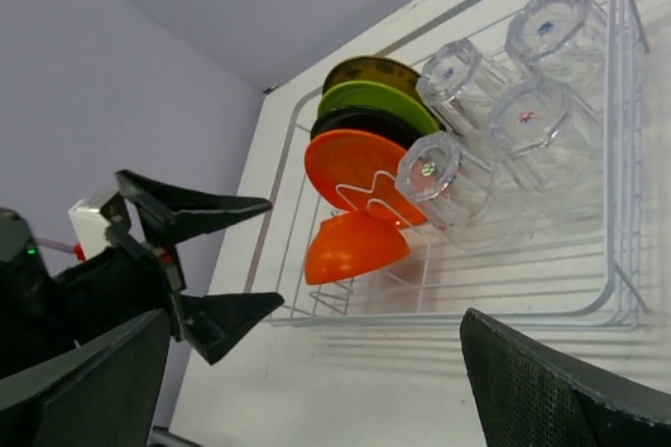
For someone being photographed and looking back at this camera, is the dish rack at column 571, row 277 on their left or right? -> left
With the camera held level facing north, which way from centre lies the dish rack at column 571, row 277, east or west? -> east
